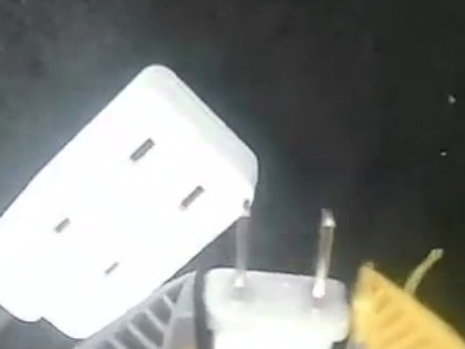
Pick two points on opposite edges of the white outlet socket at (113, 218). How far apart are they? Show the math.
Real span ≈ 5.9 cm
Edge pixels: (15, 315), (217, 118)
Span in pixels = √((217 - 15)² + (315 - 118)²) = 282 px
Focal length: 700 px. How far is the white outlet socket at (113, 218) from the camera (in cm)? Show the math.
Depth = focal length · real span / span in pixels = 700 · 5.9 / 282 = 14.6 cm
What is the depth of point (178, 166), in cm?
13.3
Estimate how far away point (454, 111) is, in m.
0.149
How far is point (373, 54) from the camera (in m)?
0.145
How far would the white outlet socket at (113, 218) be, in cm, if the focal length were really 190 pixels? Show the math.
Depth = focal length · real span / span in pixels = 190 · 5.9 / 282 = 4.0 cm
